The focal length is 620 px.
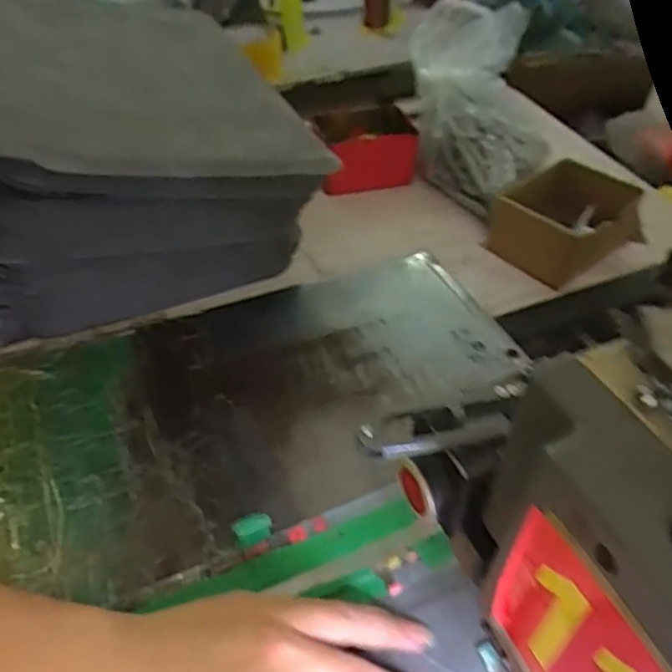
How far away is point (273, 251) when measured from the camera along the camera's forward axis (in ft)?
1.795

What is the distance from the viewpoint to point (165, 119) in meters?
0.467

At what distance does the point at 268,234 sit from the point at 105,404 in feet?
0.616

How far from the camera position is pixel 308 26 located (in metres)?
1.134

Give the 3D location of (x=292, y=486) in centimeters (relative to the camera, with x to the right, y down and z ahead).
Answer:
(-3.0, 10.4, 42.6)

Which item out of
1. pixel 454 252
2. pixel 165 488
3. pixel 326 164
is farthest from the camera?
pixel 454 252

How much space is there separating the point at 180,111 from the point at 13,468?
0.285 meters

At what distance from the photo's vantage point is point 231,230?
20.13 inches

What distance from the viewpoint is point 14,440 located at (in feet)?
1.453

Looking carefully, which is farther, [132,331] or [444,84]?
[444,84]

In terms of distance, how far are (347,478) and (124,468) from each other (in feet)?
0.511

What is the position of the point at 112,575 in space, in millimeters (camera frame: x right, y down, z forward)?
(-136, 146, 375)

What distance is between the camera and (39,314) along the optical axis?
0.517m

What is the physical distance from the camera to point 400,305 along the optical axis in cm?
55.1

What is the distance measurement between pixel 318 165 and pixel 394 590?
32.5cm

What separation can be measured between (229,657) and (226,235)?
0.331 m

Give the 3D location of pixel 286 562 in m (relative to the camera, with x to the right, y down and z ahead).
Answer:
(-0.031, 0.139, 0.378)

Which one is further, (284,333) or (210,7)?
(210,7)

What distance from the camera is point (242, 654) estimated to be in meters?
0.277

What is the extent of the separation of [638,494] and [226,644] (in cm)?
20.6

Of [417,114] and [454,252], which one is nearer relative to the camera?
[454,252]

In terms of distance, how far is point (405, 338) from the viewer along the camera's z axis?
0.523 meters

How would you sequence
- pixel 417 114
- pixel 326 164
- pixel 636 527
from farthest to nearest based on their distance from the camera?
pixel 417 114 → pixel 326 164 → pixel 636 527
